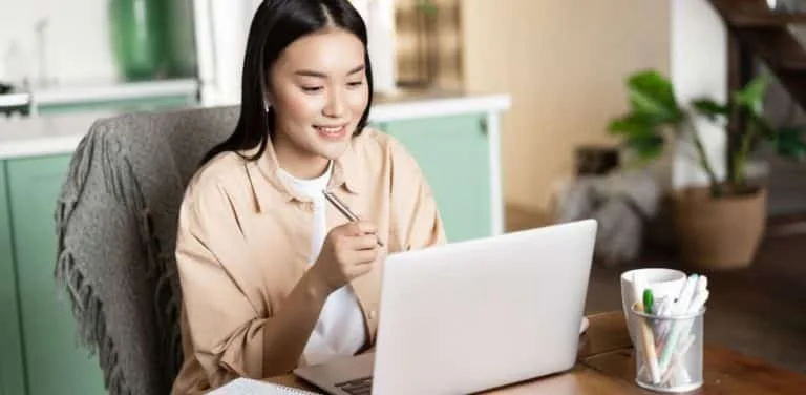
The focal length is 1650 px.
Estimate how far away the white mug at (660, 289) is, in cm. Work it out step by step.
Opposite edges: (686, 274), (628, 334)
Actual size across the line of sight ≈ 10.4 cm
Apparent size = sqrt((686 - 628)^2 + (334 - 274)^2) = 83 px
Depth = focal length * actual size / apparent size = 1650 * 10.4 / 83 = 206.7 cm
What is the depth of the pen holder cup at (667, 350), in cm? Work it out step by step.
Opposite edges: (667, 316), (667, 392)
Actual size across the line of sight ≈ 9.2 cm
Apparent size = 392 - 316 = 76 px
Depth = focal length * actual size / apparent size = 1650 * 9.2 / 76 = 199.7 cm
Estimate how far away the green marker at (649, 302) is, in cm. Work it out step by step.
Opposite edges: (648, 288), (648, 313)
Actual size across the line of sight ≈ 3.0 cm
Apparent size = 313 - 288 = 25 px
Depth = focal length * actual size / apparent size = 1650 * 3.0 / 25 = 198.0 cm
